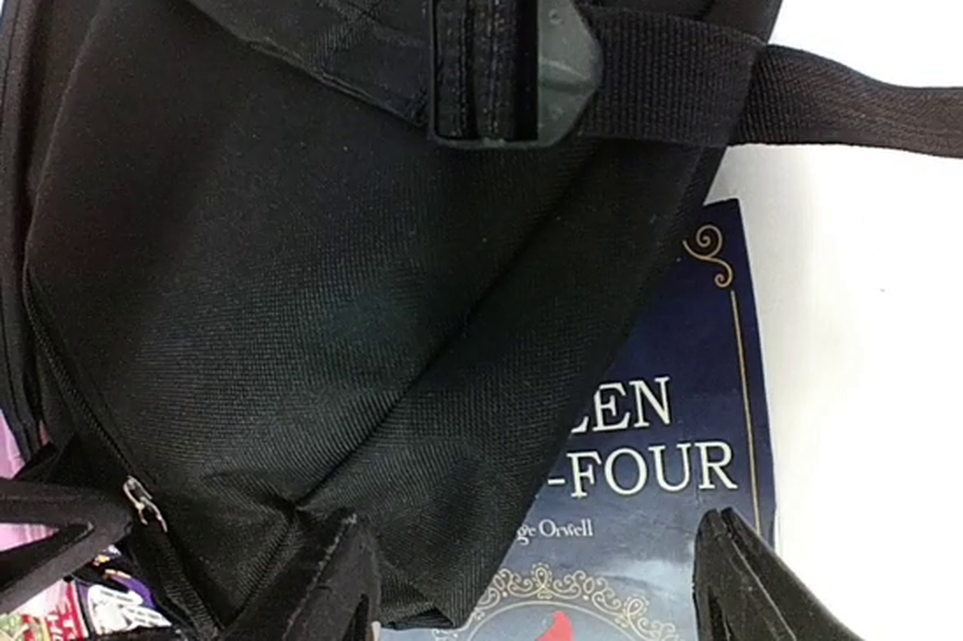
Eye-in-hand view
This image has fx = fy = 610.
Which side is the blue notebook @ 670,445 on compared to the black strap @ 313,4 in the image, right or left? Right.
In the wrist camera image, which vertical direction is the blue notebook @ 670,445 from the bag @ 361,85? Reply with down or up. Down.
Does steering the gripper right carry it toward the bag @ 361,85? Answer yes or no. No.
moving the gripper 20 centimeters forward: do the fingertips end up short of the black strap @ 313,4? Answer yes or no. No.
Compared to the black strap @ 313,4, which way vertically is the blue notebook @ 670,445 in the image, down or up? Down.
